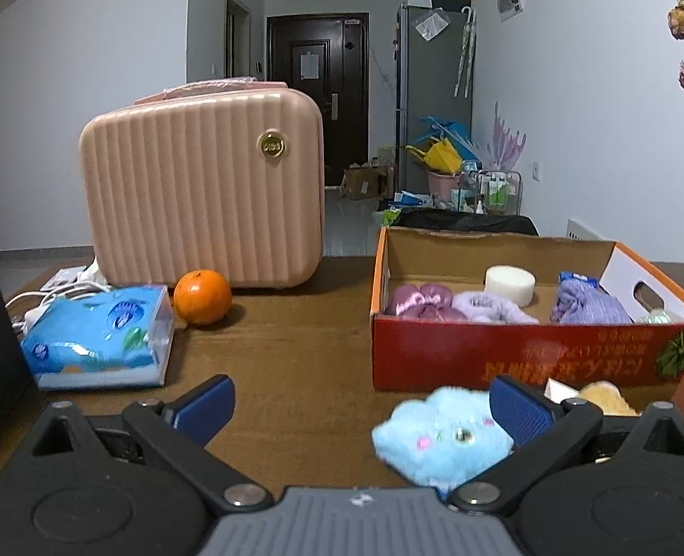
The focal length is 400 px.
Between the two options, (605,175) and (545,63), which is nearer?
(605,175)

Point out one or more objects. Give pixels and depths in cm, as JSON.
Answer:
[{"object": "light blue plush", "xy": [440, 438], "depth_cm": 21.8}, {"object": "red cardboard box", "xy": [526, 355], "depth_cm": 28.2}, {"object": "lavender cloth", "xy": [585, 305], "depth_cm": 33.7}, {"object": "pink ribbed case", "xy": [204, 188], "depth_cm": 42.2}, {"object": "blue tissue pack", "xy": [97, 336], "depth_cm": 29.7}, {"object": "white round sponge", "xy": [509, 283], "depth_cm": 42.9}]

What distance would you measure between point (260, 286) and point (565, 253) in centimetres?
39.3

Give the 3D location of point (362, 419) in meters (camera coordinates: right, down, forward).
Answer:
(0.014, 0.106, 0.287)

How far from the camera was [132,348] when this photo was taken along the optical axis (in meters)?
0.295

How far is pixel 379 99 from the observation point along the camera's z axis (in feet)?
14.280

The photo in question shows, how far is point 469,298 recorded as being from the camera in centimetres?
34.7

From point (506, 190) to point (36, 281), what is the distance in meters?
1.890

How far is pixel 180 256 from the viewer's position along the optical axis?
45.5 cm

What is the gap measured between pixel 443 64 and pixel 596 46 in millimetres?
1725

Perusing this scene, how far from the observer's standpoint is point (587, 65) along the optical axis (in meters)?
1.139

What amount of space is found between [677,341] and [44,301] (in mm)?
711

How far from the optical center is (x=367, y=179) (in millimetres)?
4139

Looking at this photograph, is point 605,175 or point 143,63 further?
point 143,63

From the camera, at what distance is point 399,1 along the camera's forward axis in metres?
3.803

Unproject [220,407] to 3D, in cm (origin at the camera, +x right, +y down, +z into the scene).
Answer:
(-4.1, 4.3, 12.5)

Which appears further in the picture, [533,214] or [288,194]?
[533,214]

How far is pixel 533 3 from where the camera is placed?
1466 millimetres
